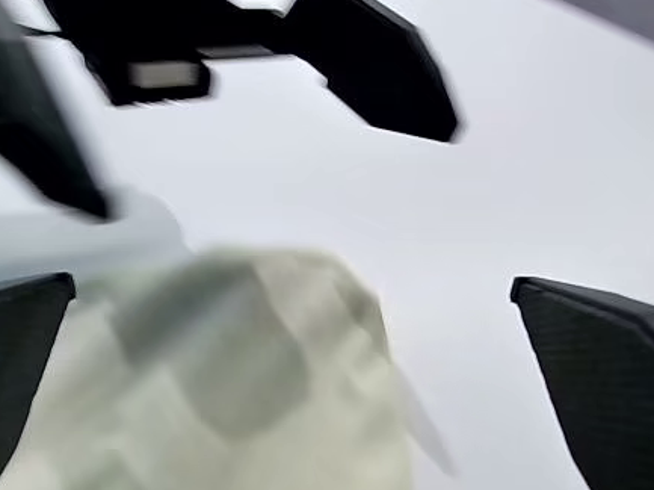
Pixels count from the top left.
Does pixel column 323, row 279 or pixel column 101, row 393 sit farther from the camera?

pixel column 323, row 279

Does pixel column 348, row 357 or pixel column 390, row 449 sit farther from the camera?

pixel column 348, row 357

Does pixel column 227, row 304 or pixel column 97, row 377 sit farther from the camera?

pixel column 227, row 304

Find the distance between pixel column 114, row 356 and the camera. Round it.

approx. 0.16 metres

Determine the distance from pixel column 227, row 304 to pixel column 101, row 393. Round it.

approx. 0.06 metres

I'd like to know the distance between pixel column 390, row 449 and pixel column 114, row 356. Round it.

approx. 0.10 metres

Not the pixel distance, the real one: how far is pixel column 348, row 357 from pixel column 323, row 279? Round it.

approx. 0.04 metres

